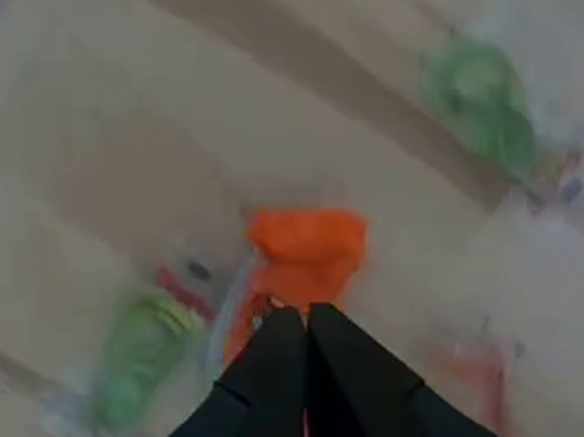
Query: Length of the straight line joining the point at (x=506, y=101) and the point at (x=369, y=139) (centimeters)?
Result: Around 4.7 centimeters.
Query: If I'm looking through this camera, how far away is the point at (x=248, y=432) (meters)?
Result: Around 0.063 meters.
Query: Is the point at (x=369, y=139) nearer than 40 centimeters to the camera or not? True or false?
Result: True.
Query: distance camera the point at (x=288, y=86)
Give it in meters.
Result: Around 0.194 meters.
